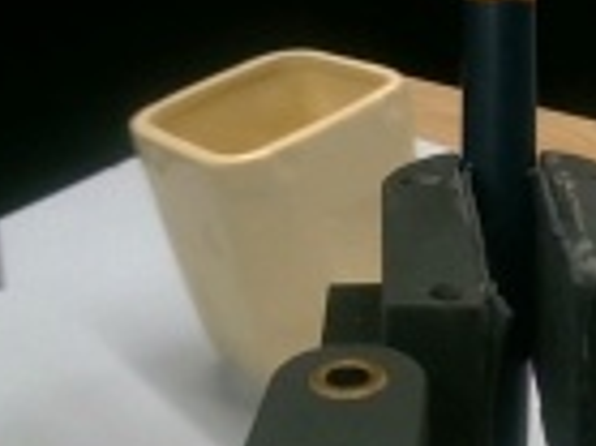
- Work out how far the surface at (190, 379) is from the camera's viewpoint.
Options: 86.9 cm | 39.8 cm
- 39.8 cm
- Find the real distance, not the image one, between the surface at (242, 229) and the surface at (173, 272).
Options: 35.3 cm | 17.1 cm
- 17.1 cm
- Is the surface at (353, 169) less than 20 cm out from the lens?
Options: Yes | No
- No
- How far off is the surface at (593, 40) from whoever took this picture?
Options: 67.7 cm | 145.0 cm
- 145.0 cm
